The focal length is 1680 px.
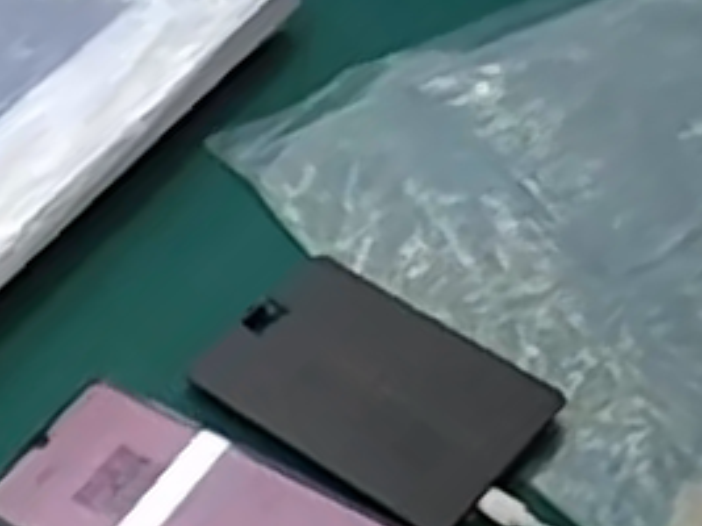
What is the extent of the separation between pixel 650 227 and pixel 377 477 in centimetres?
18.6

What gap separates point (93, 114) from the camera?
66.6 centimetres

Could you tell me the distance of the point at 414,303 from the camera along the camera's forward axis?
655 mm

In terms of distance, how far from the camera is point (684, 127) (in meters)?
0.742

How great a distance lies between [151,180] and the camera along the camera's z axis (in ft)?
2.259

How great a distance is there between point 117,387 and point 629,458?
0.607 feet

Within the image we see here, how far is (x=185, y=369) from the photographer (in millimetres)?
621

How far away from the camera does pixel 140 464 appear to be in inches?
23.17

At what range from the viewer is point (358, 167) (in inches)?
27.64

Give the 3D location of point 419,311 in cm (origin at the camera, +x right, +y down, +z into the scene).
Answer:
(2.6, 1.9, 65.0)

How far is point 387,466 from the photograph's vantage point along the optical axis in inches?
23.34

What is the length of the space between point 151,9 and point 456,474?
10.01 inches

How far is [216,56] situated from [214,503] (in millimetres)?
217

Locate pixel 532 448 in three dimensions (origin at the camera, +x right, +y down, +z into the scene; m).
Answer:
(0.065, 0.067, 0.608)

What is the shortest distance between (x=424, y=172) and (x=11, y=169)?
16.9 cm

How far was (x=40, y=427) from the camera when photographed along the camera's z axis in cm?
59.7

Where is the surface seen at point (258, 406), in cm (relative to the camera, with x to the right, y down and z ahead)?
(-3.3, 5.1, 61.2)

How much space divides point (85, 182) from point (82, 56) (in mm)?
76
